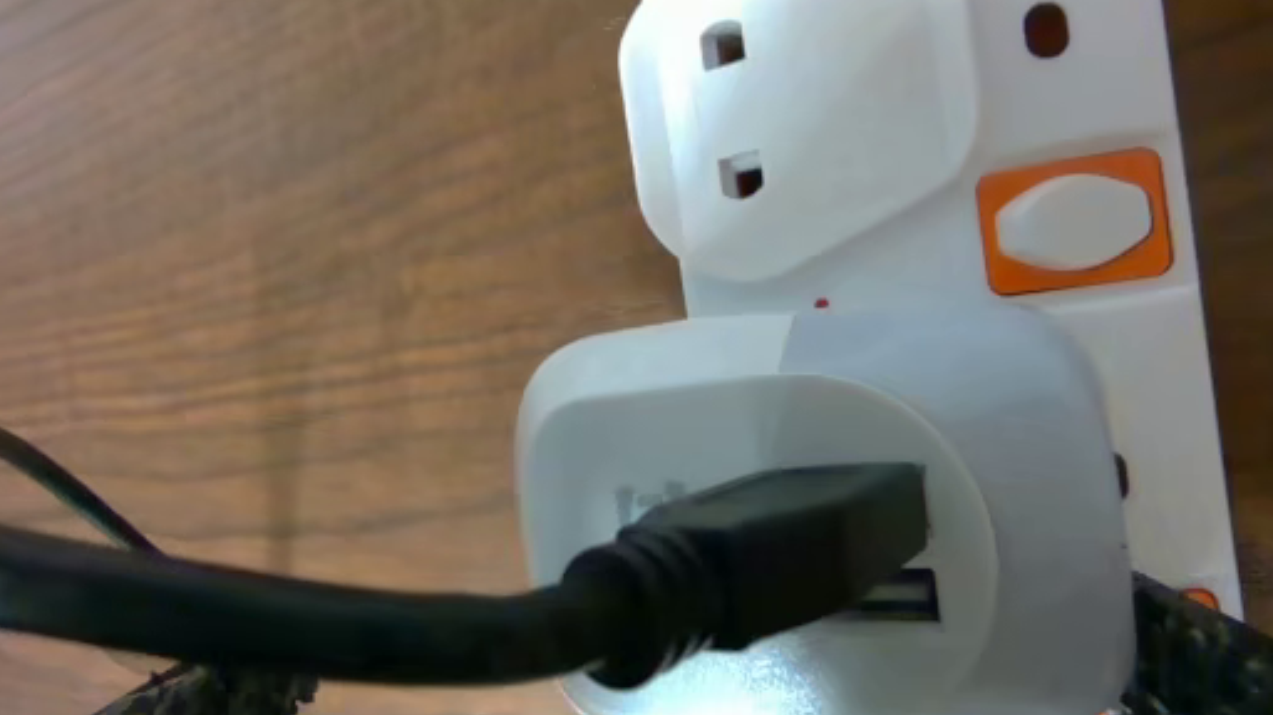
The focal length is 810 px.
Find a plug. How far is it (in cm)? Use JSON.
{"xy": [797, 63], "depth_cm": 10.6}
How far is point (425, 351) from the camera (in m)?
0.178
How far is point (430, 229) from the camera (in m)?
0.175
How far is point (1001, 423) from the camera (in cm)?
7.4
